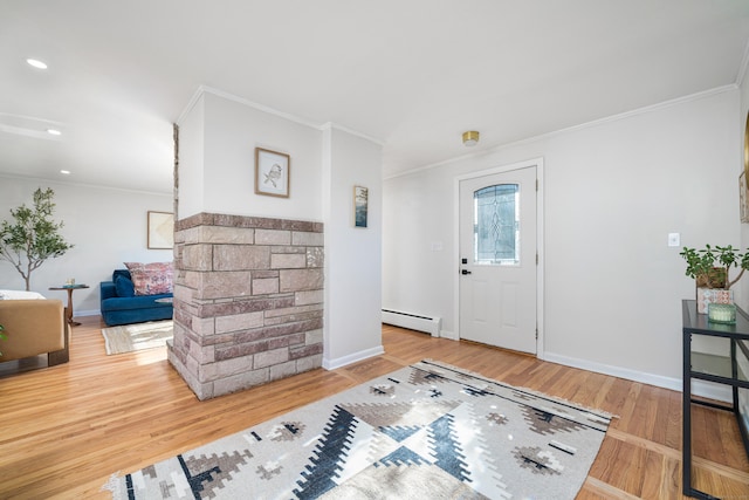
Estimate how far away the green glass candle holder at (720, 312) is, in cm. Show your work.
Edges: (707, 314), (736, 314)
Actual size ≈ 14.4 cm
Size in the image = 736 - 707 = 29 px
Focal length ≈ 310 px
Depth = focal length · actual size / size in the image = 310 · 14.4 / 29 = 153.9 cm
